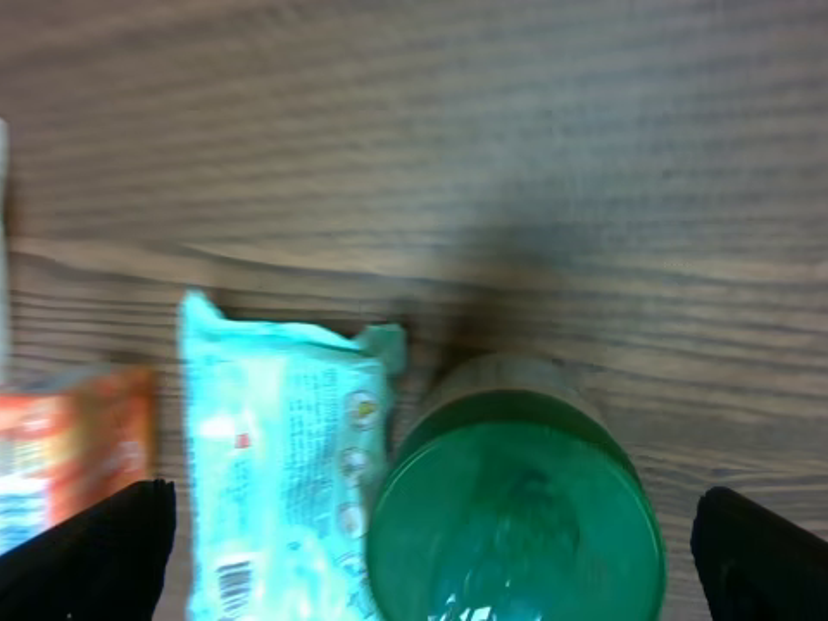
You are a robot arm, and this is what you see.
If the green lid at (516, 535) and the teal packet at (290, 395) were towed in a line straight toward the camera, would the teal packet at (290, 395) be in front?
No.

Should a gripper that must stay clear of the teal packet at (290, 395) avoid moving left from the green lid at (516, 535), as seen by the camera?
Yes.

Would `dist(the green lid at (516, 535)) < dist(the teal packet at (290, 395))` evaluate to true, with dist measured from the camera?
Yes.

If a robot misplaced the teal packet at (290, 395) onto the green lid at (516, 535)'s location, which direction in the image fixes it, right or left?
Left.

